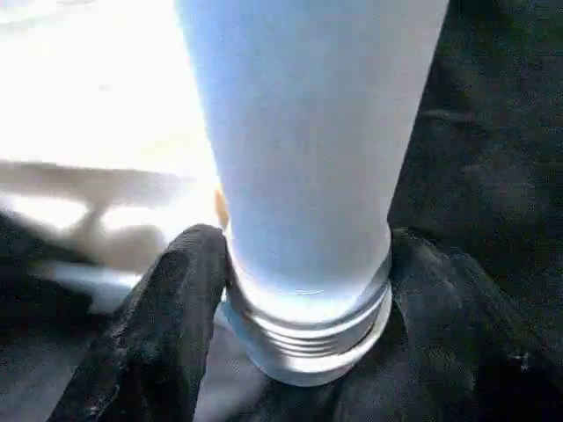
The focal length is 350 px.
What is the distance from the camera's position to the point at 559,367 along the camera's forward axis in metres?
0.053

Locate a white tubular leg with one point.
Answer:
[308, 158]

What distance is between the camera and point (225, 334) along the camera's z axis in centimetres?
14.6

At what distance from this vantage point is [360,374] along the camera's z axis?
0.136 meters

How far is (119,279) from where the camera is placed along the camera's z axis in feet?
0.538

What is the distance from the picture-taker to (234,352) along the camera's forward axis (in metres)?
0.142

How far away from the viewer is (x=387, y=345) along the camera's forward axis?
0.464 ft

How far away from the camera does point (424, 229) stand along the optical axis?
17.7cm
